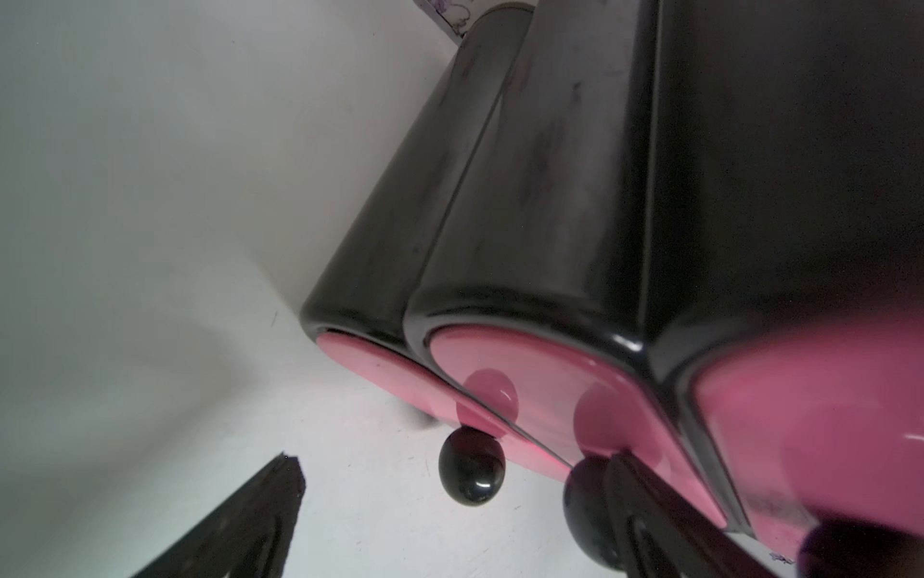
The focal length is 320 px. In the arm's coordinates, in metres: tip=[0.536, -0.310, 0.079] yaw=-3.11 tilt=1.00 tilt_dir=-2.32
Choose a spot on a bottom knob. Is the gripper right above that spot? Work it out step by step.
Bottom knob: pixel (473, 464)
Spot straight below the gripper: (342, 430)
Offset right in the image ~ 0.034 m
Offset up in the image ~ -0.012 m
Image right, in the arm's axes = (cos(yaw), sin(yaw)) = (cos(-3.11), sin(-3.11)) = (-1.000, -0.032)
Image up, in the arm's axes = (-sin(yaw), cos(yaw)) = (0.032, -1.000)
Move = offset right * image right + offset up * image up = 0.034 * (-1.000, -0.032) + (-0.012) * (0.032, -1.000) = (-0.034, 0.011) m
New position = tip + move = (0.536, -0.310) + (-0.034, 0.011) = (0.502, -0.299) m
Length of the move = sqrt((-0.034)**2 + 0.011**2) = 0.036 m
Lined up (within 0.02 m)? 0.036 >= 0.02, so no
